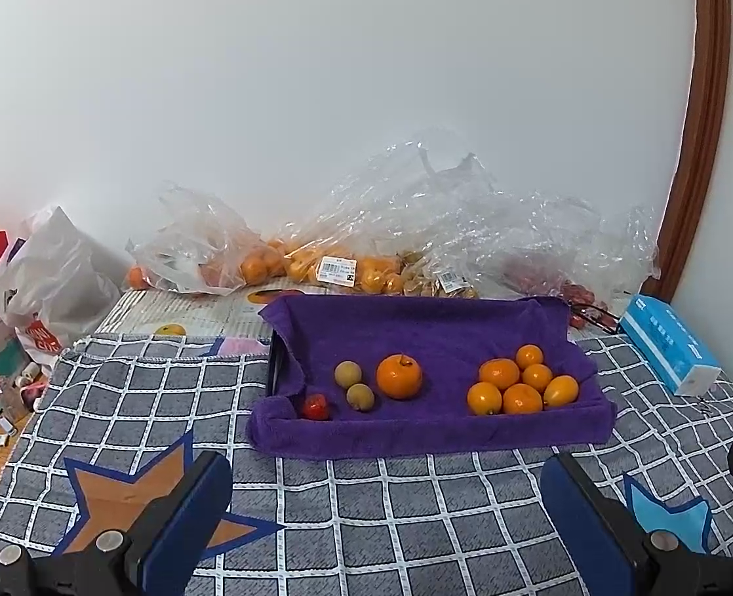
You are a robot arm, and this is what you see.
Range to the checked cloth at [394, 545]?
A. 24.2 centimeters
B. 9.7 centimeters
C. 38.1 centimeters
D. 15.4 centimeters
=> A
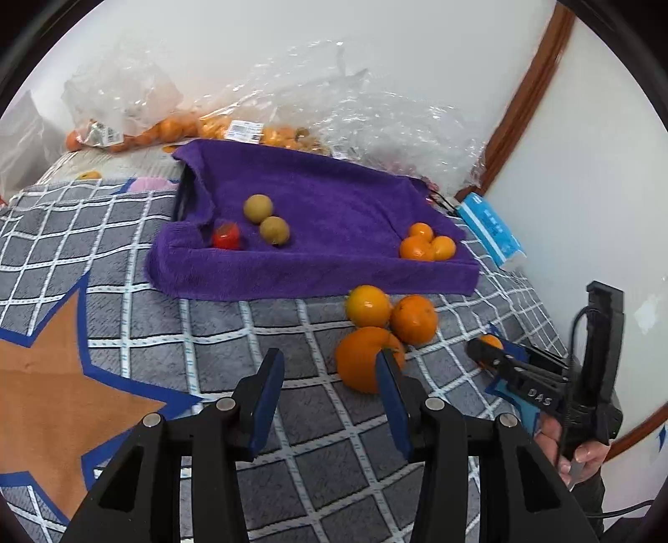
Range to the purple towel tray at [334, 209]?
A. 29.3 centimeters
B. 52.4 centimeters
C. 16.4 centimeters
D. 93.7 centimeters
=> A
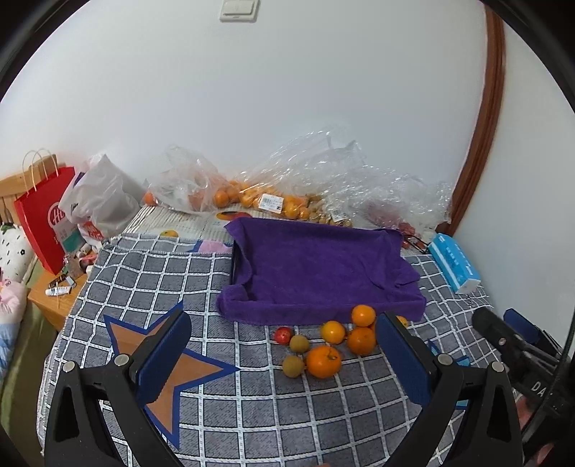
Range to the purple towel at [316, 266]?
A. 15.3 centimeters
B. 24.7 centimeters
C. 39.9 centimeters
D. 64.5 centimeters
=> C
